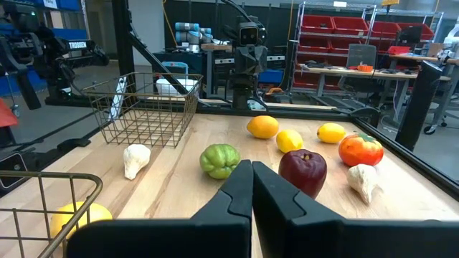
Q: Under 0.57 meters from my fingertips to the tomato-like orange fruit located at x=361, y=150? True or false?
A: True
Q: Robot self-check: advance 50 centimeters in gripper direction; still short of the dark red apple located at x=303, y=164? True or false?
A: False
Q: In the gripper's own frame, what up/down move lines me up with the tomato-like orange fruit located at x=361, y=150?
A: 0.140 meters down
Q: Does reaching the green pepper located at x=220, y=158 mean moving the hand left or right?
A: Left
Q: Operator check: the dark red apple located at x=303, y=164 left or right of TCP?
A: Right
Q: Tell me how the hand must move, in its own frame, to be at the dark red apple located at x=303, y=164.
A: 0.092 meters right, 0.106 meters down and 0.197 meters forward
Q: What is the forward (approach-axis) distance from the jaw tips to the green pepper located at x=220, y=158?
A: 0.251 meters
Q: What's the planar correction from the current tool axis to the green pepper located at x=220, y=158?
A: 0.030 meters left and 0.124 meters down
